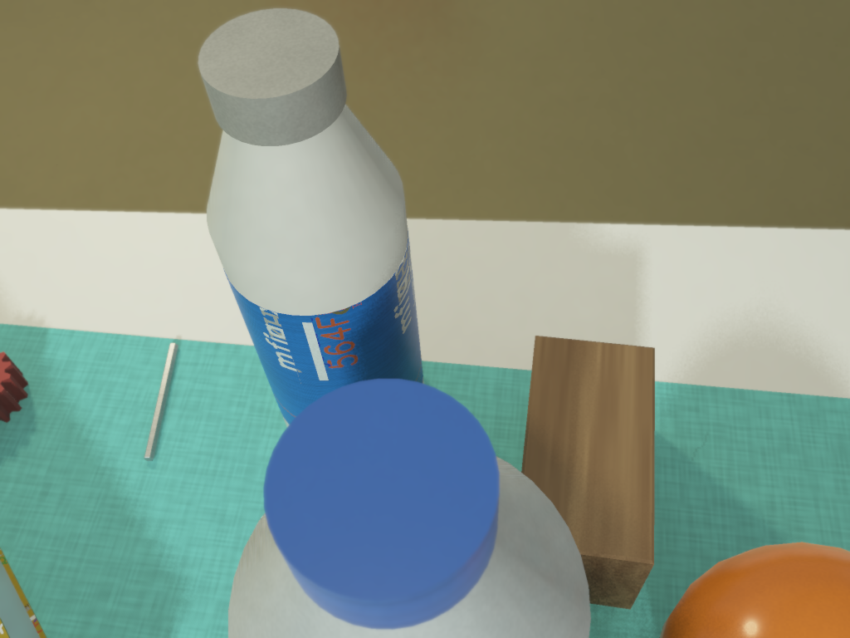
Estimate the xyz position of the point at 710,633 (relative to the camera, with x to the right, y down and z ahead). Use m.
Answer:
(0.066, 0.073, 0.194)

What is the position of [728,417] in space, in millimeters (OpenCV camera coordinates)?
(105, 34, 290)

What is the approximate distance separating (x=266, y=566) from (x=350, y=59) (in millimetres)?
1493

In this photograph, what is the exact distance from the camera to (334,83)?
6.96 inches

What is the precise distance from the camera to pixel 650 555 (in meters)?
0.22

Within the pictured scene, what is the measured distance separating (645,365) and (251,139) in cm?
13.9

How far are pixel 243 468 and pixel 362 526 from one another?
19.6cm

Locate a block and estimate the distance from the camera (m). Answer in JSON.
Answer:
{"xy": [597, 456], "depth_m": 0.238}

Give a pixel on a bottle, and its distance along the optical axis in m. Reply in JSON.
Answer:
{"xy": [306, 212], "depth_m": 0.191}

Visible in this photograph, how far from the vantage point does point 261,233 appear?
7.68 inches

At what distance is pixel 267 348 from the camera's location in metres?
0.23

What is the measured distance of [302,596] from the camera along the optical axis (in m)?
0.12

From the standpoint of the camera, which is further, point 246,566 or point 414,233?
point 414,233

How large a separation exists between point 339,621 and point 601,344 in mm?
162

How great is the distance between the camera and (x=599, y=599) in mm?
251

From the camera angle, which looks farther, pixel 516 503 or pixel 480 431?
pixel 516 503

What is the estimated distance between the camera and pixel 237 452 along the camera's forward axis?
0.29 metres

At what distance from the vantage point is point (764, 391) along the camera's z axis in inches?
11.62

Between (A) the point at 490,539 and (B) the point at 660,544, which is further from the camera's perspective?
(B) the point at 660,544
